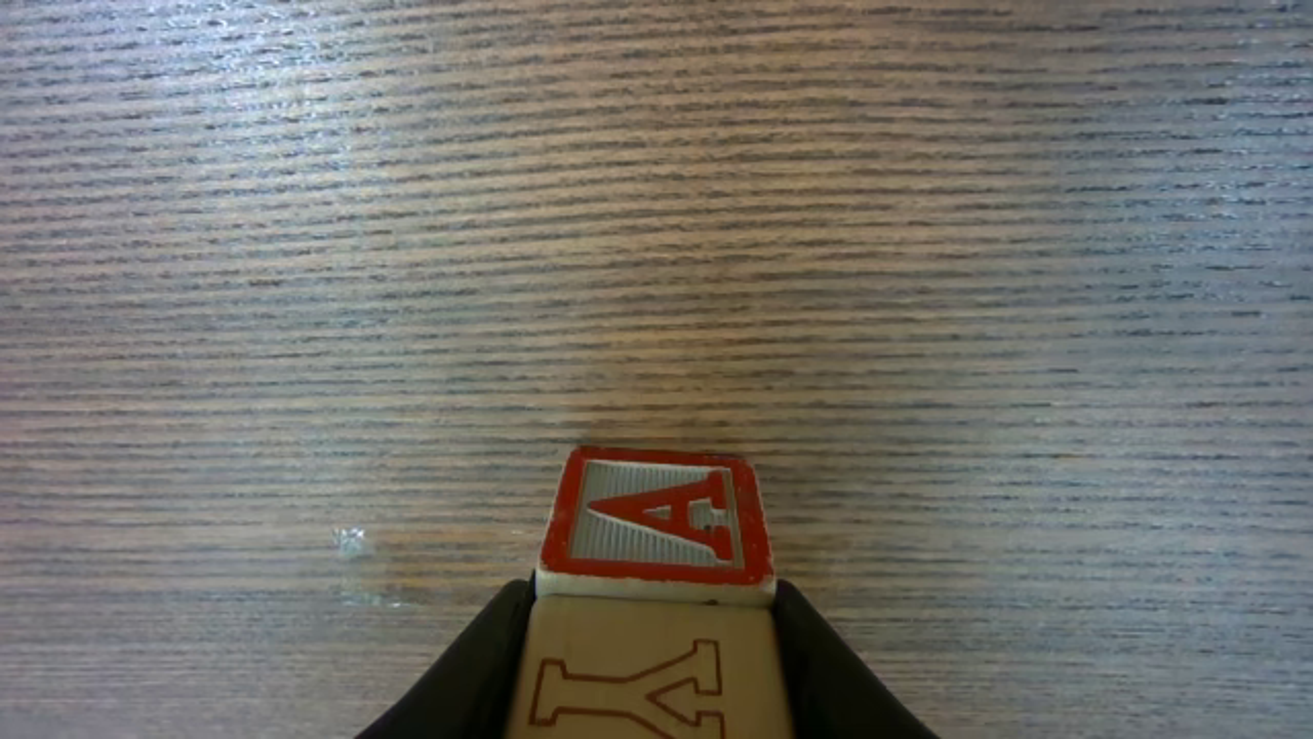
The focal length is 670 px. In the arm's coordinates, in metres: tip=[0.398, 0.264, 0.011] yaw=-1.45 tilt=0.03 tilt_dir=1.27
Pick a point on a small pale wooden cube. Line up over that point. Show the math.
Small pale wooden cube: pixel (657, 678)
Going straight down, the gripper lands at: (653, 518)
Offset right in the picture: about 0.002 m
Offset up in the picture: about 0.013 m (measured parallel to the ground, though from here the point appears below the landing spot)
Picture right, in the arm's axes = (cos(yaw), sin(yaw)) = (cos(-1.45), sin(-1.45)) = (0.121, -0.993)
Picture up, in the arm's axes = (-sin(yaw), cos(yaw)) = (0.993, 0.121)
Move = offset right * picture right + offset up * picture up = 0.002 * (0.121, -0.993) + 0.013 * (0.993, 0.121) = (0.013, 0.000) m
Target = tip + move = (0.398, 0.264) + (0.013, 0.000) = (0.411, 0.264) m
Distance to move = sqrt(0.013^2 + 0.000^2) = 0.013 m
Lined up before the move (within 0.02 m)? 0.013 < 0.02, so yes
